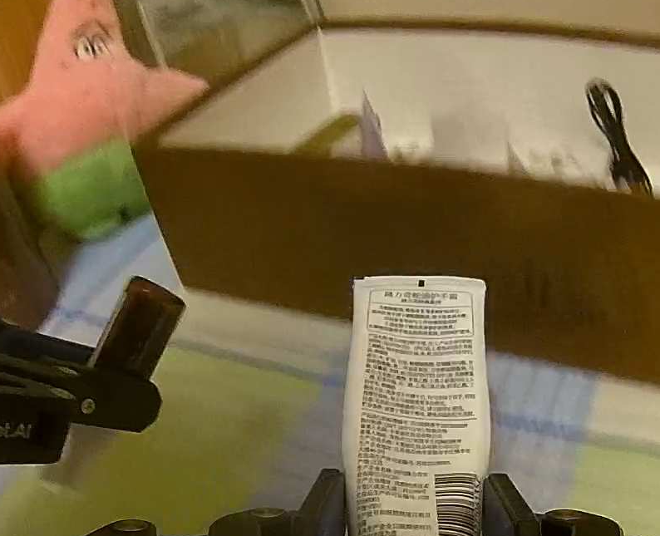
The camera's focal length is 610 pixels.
Prompt: How far does the point at <569, 318> lie from the point of view of this shot, in centimetres? A rough figure will do. Digits only.
Response: 29

Prompt: Order the point at <0, 297> and the point at <647, 525> by distance to the camera: which is closest?
Response: point at <647, 525>

Prompt: camera to the point at <71, 81> distance pls
(Unit: centimetres) A rough figure will do. Digits only.
Response: 47

Prompt: State how much farther from the camera the point at <60, 35> is than the point at <600, 225>. (Unit: centimetres) A rough figure will do. Digits only.
Response: 24

Prompt: The point at <297, 350> — depth, in centimetres? A rough figure will do. Digits only.
Response: 37

